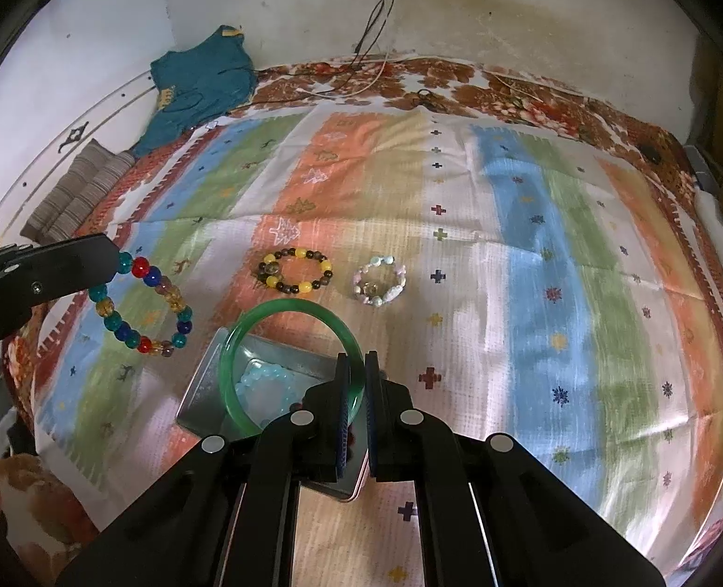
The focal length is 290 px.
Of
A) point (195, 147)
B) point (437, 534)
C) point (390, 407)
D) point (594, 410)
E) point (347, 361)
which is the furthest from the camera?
point (195, 147)

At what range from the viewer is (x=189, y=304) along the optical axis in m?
0.296

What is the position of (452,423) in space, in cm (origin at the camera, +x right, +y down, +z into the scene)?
(7.4, 10.6, 20.9)

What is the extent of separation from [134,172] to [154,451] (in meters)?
0.737

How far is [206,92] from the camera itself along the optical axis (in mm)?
646

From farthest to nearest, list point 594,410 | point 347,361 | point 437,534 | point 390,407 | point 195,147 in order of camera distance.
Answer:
point 195,147 → point 594,410 → point 347,361 → point 390,407 → point 437,534

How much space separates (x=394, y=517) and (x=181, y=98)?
3.662ft

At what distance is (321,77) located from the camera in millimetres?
706

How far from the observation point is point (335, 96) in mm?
632

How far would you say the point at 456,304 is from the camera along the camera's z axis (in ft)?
0.915

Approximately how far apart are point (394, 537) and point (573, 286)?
32.4 cm

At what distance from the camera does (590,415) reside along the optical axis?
0.651ft

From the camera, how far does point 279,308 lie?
0.134m

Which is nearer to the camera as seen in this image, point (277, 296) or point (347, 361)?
point (347, 361)

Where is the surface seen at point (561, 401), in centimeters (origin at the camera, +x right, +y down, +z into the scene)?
(19.3, 10.5, 21.3)

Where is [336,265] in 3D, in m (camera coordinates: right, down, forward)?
(-0.029, -0.032, 0.325)

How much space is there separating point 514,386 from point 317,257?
0.253 metres

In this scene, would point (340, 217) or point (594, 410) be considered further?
point (340, 217)

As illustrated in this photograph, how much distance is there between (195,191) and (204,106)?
0.474 metres

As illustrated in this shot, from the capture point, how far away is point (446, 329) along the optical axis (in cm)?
26.3

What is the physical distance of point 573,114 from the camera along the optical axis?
1.745ft

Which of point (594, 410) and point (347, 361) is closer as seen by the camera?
point (347, 361)

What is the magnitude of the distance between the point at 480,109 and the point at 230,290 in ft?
2.289
